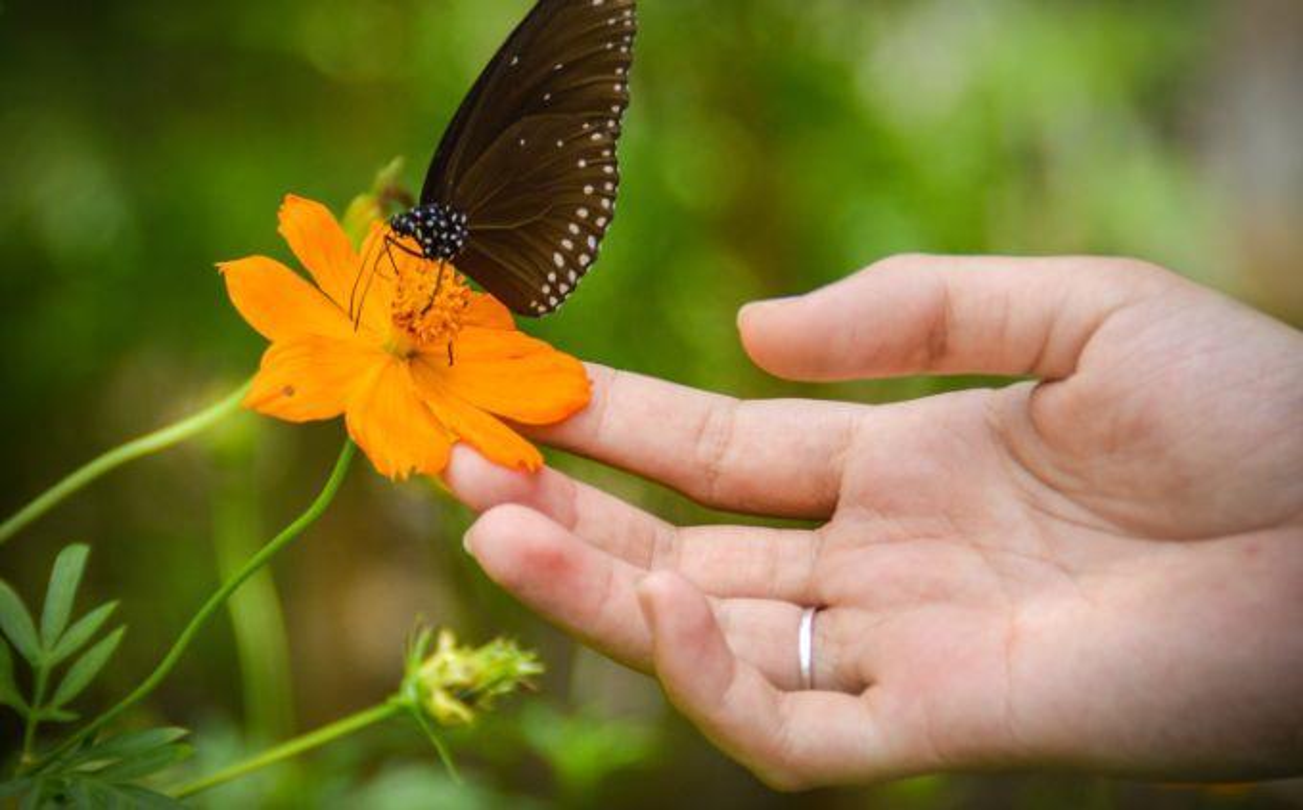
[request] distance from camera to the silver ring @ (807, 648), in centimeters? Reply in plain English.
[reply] Along the camera's viewing axis, the silver ring @ (807, 648) is 41.7 centimeters out.
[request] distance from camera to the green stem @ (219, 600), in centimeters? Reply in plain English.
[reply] Along the camera's viewing axis, the green stem @ (219, 600) is 35.8 centimeters out.
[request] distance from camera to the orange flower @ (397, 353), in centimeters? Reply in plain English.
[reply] Along the camera's viewing axis, the orange flower @ (397, 353) is 41.2 centimeters out.
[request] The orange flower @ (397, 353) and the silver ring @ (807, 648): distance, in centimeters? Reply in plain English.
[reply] Between the orange flower @ (397, 353) and the silver ring @ (807, 648), the distance is 10.2 centimeters.
